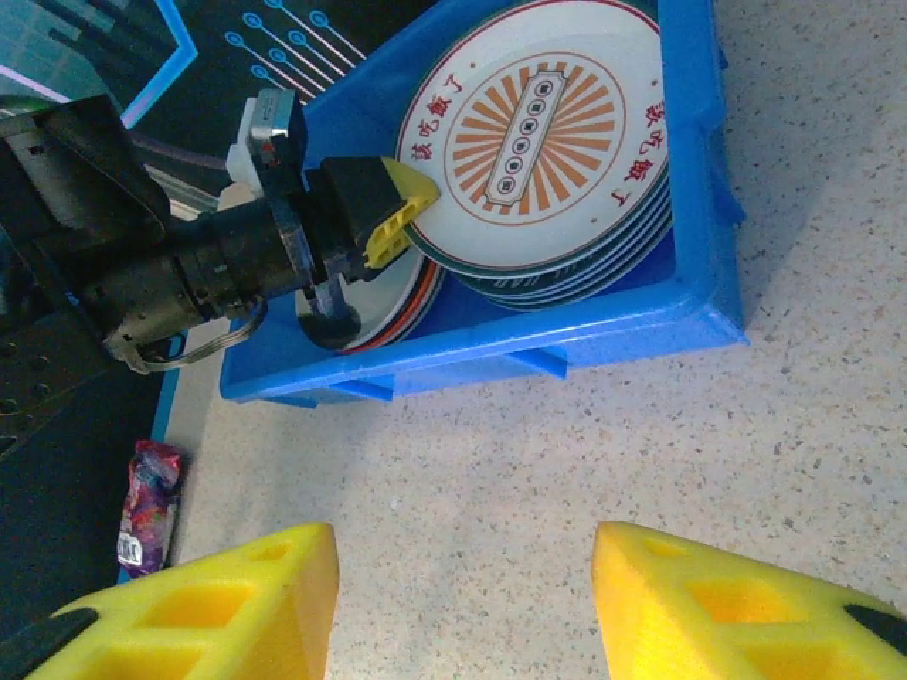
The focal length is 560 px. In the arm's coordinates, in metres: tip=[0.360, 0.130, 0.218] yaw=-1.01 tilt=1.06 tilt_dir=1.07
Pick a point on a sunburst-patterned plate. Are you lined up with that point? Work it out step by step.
Sunburst-patterned plate: pixel (536, 128)
Going straight down, the gripper lands at: (779, 570)
Offset right in the image ≈ -0.063 m
Offset up in the image ≈ 0.242 m
Image right, in the arm's axes = (cos(yaw), sin(yaw)) = (cos(-1.01), sin(-1.01)) = (0.532, -0.847)
Image up, in the arm's axes = (-sin(yaw), cos(yaw)) = (0.847, 0.532)
Move = offset right · image right + offset up · image up = -0.063 · (0.532, -0.847) + 0.242 · (0.847, 0.532) = (0.171, 0.182) m
Target = tip + move = (0.360, 0.130) + (0.171, 0.182) = (0.531, 0.312) m
Distance to move = √(0.171² + 0.182²) = 0.250 m
Lined up (within 0.02 m)? 0.250 ≥ 0.02, so no
